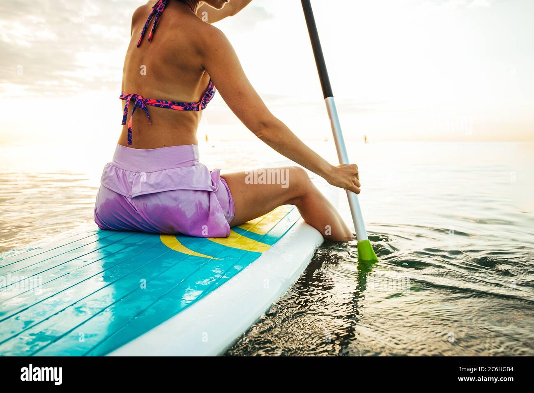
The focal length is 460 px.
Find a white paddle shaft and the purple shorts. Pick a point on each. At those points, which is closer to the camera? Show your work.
White paddle shaft: at (345, 161), depth ≈ 177.9 cm
Purple shorts: at (164, 194), depth ≈ 149.4 cm
Compare the depths: 149.4 < 177.9
Answer: purple shorts
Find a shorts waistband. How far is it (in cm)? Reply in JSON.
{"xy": [155, 158], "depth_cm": 150.8}
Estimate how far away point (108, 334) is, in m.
1.02
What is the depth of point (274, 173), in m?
1.73
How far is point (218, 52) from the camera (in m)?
1.36
